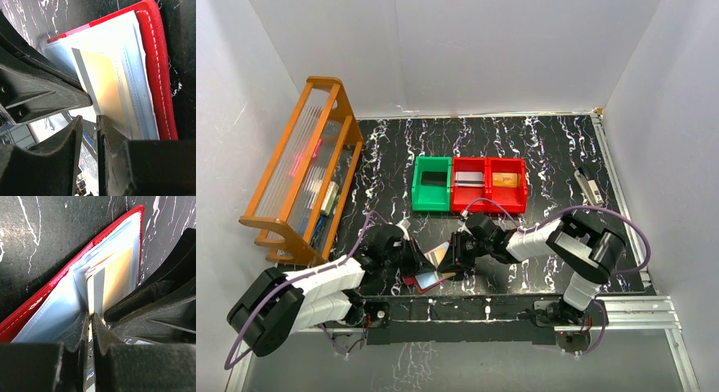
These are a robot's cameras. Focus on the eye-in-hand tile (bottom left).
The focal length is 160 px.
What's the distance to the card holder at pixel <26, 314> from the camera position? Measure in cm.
9.4
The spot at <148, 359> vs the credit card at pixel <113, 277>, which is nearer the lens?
spot at <148, 359>
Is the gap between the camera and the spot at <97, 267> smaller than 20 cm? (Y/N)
Y
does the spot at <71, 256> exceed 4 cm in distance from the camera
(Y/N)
Y
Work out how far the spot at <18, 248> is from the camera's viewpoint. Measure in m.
0.078
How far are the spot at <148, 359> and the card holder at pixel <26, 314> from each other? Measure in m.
0.081
